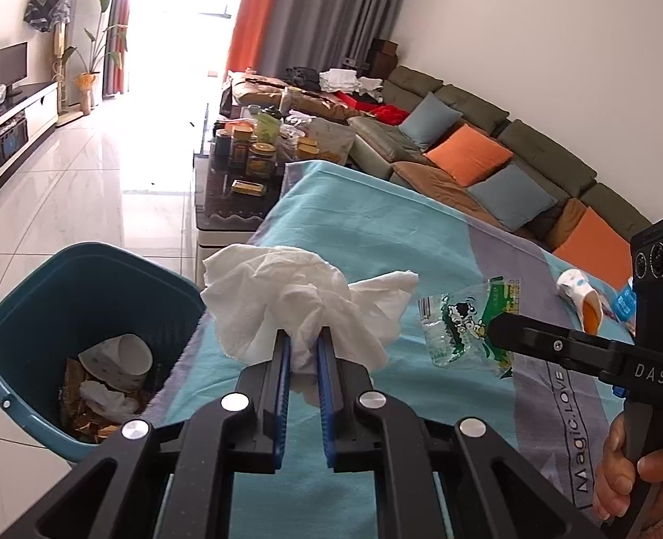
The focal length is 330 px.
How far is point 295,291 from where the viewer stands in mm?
118

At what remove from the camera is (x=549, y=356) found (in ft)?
0.459

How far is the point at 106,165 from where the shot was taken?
60.05 inches

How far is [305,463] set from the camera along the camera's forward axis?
0.475ft

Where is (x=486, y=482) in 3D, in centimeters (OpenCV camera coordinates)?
(3.3, 4.4, 5.1)

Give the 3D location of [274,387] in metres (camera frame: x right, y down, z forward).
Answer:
(-0.015, 0.033, 0.086)

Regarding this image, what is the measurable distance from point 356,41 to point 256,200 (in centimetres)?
309.1

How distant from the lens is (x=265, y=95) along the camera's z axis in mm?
1948

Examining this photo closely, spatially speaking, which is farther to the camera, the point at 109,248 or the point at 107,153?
the point at 107,153

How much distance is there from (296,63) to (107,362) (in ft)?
11.657

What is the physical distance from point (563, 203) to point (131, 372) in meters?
1.815

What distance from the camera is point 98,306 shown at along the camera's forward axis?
0.277 m

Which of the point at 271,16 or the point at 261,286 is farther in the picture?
the point at 271,16

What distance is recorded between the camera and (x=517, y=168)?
1.545m

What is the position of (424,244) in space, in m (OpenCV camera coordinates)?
(0.101, -0.027, 0.343)

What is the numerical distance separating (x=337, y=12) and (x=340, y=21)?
0.112m

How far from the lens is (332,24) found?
2.753 metres

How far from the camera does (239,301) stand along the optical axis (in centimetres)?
12.0

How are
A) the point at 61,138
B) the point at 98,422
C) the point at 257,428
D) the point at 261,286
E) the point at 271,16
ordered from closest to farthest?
1. the point at 257,428
2. the point at 261,286
3. the point at 98,422
4. the point at 61,138
5. the point at 271,16

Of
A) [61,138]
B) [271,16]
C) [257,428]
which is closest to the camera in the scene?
[257,428]

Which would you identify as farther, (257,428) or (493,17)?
(493,17)

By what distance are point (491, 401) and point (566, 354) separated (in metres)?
0.099

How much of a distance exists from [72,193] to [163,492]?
1.818 metres
